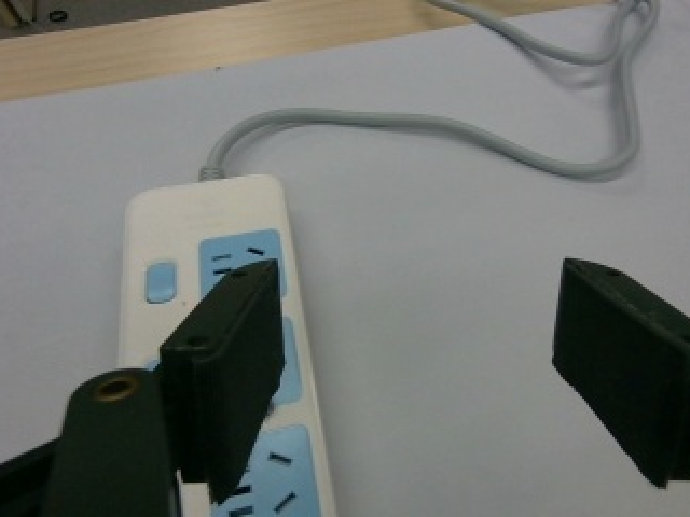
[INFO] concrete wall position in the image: no concrete wall in this image
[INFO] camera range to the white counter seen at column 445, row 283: 0.226 m
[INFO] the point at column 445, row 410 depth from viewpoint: 0.195 m
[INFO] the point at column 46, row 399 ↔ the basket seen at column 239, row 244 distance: not visible
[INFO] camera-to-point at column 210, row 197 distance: 0.217 m
